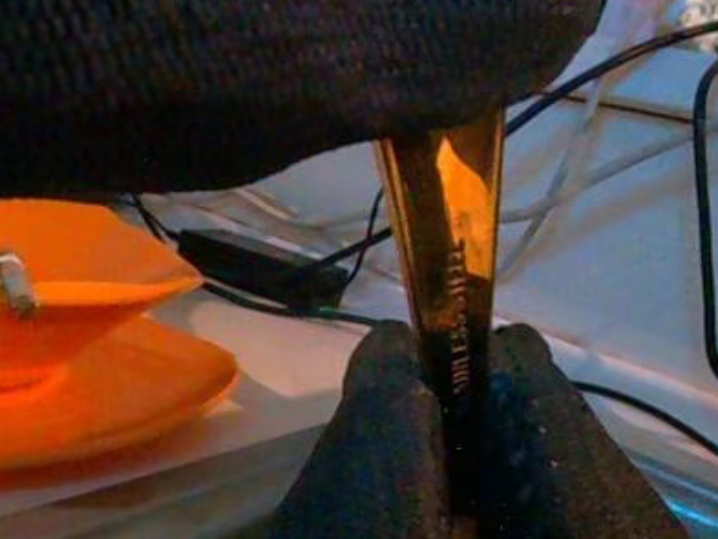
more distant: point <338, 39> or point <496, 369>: point <496, 369>
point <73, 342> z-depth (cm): 29.3
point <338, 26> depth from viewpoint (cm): 6.3
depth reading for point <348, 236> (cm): 59.5
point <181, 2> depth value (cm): 5.8
